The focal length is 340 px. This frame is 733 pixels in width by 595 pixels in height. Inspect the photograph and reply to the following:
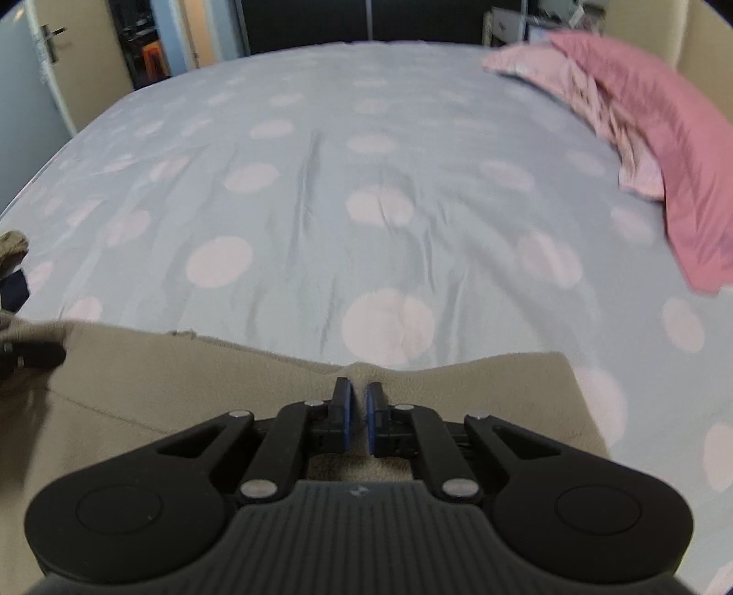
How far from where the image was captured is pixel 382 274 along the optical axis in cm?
29.4

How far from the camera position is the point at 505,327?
25.5 cm

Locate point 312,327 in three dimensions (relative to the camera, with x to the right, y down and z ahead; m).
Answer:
(-0.038, 0.016, 0.266)

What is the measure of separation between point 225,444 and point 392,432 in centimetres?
4.7

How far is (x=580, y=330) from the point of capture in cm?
24.9

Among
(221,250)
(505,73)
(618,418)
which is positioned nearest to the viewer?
(618,418)

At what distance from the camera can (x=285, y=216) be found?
351mm

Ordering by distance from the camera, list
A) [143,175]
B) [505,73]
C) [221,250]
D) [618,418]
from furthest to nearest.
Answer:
[505,73], [143,175], [221,250], [618,418]

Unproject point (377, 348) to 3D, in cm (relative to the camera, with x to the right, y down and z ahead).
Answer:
(1.2, 3.1, 25.1)

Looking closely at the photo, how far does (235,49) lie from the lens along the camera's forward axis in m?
1.56

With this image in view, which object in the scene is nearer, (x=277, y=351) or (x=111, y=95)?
(x=277, y=351)

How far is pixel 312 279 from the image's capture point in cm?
29.5

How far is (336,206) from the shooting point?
1.164ft

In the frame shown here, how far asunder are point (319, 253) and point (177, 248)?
0.541 ft

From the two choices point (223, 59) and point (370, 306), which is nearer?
point (370, 306)

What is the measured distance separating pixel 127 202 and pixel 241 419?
48.7cm

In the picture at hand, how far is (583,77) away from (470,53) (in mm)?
459

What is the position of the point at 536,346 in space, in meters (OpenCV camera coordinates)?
(0.138, 0.031, 0.243)

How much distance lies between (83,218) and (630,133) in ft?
3.06

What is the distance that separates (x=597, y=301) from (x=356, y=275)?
0.751ft

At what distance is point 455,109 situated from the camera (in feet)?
1.69

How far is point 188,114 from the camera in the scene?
60.7cm

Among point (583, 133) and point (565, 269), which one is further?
point (583, 133)
